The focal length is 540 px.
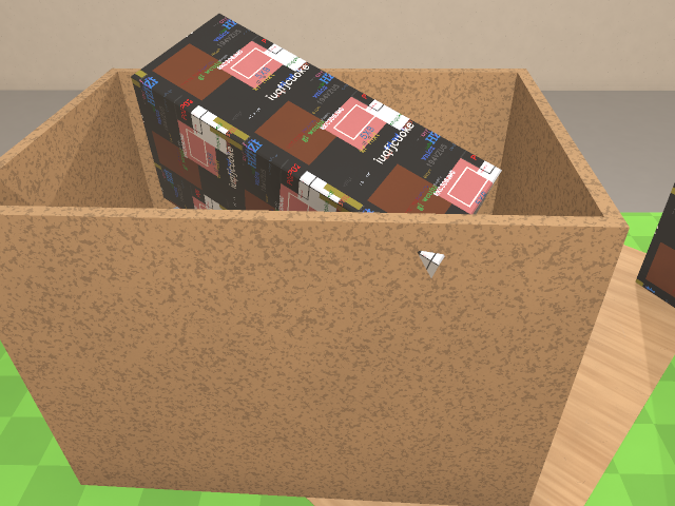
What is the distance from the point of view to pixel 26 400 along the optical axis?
43.1 centimetres

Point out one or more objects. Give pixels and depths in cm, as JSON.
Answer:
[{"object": "box", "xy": [291, 136], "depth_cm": 25.8}]

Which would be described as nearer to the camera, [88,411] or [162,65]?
[162,65]

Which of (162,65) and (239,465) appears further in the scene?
(239,465)

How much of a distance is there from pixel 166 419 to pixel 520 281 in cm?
21.6

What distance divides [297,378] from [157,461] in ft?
0.422

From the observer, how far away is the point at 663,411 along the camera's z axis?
0.409 meters

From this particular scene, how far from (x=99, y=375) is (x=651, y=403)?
0.393 metres

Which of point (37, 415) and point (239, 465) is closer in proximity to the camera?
point (239, 465)

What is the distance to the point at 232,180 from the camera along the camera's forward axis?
0.929ft

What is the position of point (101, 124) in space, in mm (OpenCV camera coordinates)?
(-162, -88, 372)

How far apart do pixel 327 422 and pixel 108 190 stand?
0.224 metres

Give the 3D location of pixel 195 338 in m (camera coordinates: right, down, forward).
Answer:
(-0.072, 0.044, 0.276)

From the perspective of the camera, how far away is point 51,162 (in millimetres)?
315

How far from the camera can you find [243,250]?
24.0 centimetres

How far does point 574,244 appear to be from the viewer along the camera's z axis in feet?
0.740

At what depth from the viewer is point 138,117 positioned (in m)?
0.414

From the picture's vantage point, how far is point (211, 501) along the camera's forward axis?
36.0 centimetres
